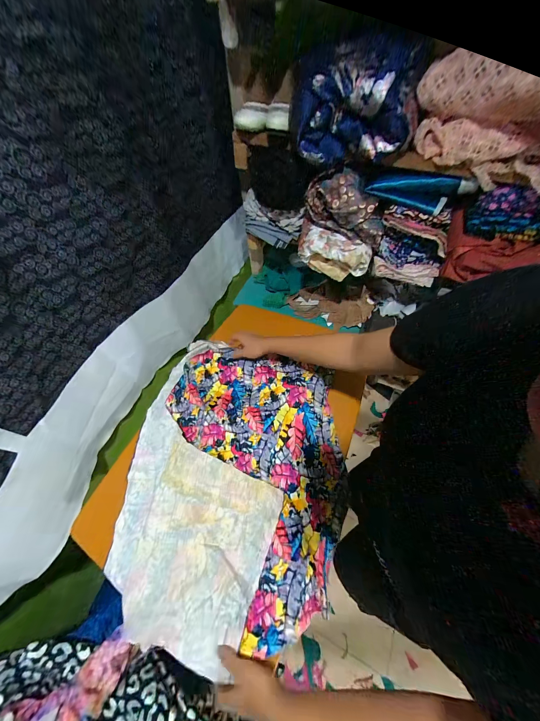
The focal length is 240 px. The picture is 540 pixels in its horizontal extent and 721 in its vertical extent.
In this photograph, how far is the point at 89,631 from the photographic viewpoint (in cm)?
55.0

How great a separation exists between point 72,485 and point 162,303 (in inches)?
19.70

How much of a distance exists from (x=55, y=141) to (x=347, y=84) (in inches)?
21.67

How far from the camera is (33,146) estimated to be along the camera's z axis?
0.362 m

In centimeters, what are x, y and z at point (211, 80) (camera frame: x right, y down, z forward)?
(-10.8, -51.5, 45.1)

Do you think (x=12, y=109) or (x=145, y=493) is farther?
(x=145, y=493)

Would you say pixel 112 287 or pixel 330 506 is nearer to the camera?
pixel 330 506

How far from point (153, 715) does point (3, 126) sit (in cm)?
96.7

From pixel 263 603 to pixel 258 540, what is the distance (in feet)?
0.284

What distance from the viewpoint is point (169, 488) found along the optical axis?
0.526 meters

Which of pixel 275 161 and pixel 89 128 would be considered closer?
pixel 89 128

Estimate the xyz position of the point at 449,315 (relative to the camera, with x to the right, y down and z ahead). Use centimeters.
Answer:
(45.3, -11.4, 61.9)

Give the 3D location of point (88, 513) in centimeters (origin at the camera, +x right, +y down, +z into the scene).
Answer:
(-40.9, 34.5, 55.2)

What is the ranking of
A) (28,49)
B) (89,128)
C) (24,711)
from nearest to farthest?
(28,49)
(89,128)
(24,711)

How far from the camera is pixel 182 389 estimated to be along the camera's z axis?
0.644 m

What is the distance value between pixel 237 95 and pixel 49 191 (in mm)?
690

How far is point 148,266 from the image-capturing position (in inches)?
24.08

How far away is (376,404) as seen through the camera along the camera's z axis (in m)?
1.376

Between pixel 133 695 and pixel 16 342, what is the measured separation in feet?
2.220

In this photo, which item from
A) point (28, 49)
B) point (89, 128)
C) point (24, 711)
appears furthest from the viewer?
point (24, 711)

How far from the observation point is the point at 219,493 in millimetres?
524

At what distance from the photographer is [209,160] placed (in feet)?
2.214

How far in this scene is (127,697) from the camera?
1.481ft
